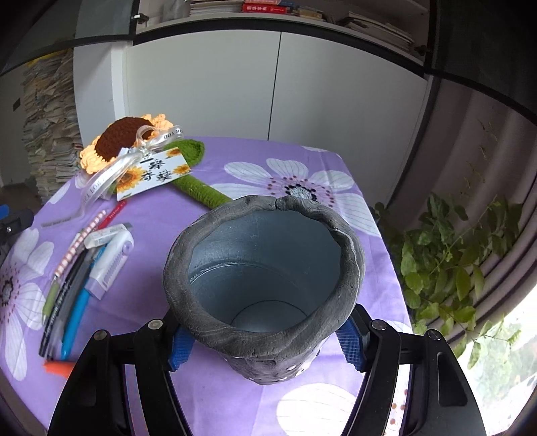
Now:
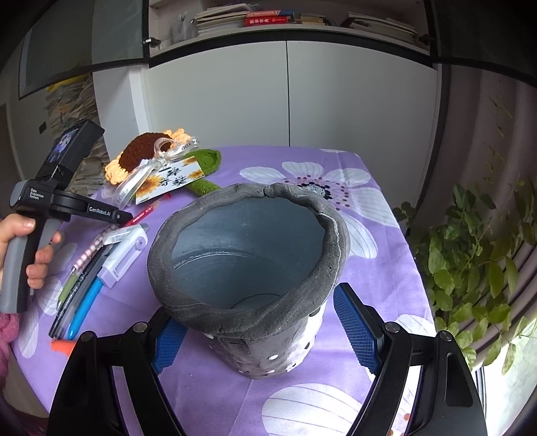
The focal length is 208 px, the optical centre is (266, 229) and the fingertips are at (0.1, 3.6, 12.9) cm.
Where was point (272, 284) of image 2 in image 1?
[277, 291]
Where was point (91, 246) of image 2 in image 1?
[71, 249]
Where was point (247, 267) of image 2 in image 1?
[253, 276]
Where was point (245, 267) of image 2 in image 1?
[251, 276]
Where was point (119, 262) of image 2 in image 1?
[108, 271]
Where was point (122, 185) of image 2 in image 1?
[98, 175]
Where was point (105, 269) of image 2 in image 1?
[93, 280]
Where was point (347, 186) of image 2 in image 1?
[333, 190]
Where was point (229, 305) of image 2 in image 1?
[234, 313]
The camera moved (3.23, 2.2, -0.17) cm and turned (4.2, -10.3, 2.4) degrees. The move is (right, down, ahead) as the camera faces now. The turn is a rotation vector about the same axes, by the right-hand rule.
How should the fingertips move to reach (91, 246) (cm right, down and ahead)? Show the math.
In image 1: (71, 249)
Lens distortion: too large to triangulate
Depth by eye ≈ 19.3 cm
Right of the camera ≈ -22.3 cm
Down from the camera ≈ 2.2 cm
Offset = (right, down, depth) - fingertips = (-22.3, 2.2, 19.3) - (0.1, 3.6, 12.9) = (-22.4, -1.4, 6.4) cm
Between the fingers? no
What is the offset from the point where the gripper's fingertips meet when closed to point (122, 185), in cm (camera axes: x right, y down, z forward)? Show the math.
In image 1: (98, 175)
Lens distortion: too large to triangulate
Depth by eye ≈ 24.9 cm
Right of the camera ≈ -21.4 cm
Down from the camera ≈ -6.5 cm
Offset = (right, down, depth) - fingertips = (-21.4, -6.5, 24.9) - (0.1, 3.6, 12.9) = (-21.5, -10.1, 12.0) cm
Between the fingers? no
